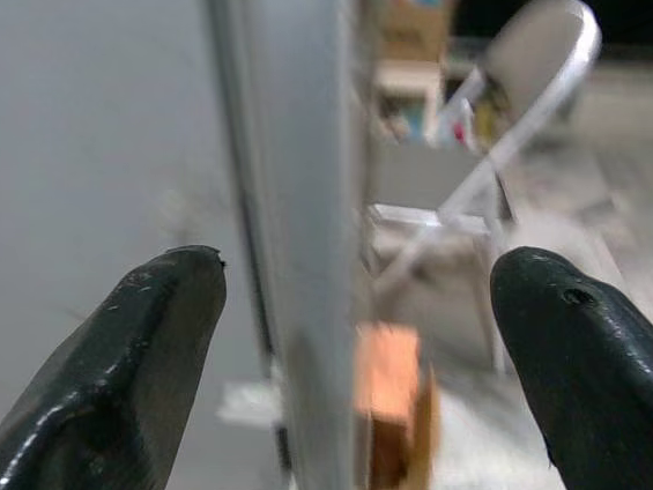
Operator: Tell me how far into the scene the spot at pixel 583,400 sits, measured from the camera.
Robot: 7.0 cm
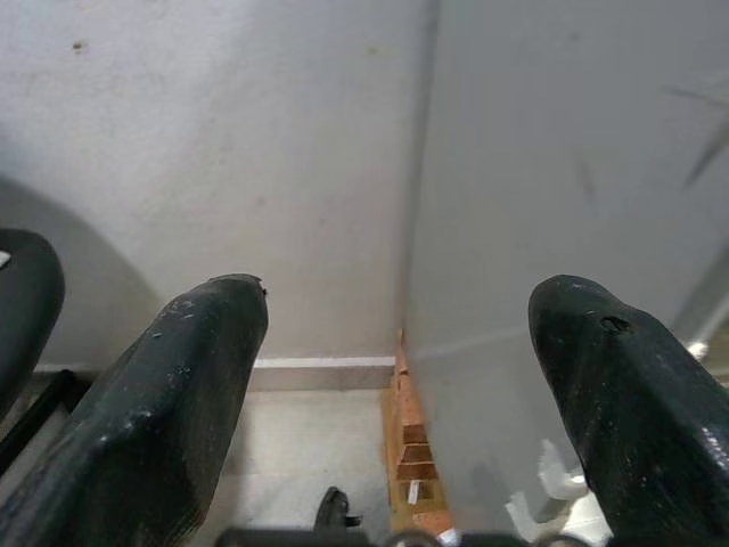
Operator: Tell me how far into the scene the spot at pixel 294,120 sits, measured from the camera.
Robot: 60.0 cm
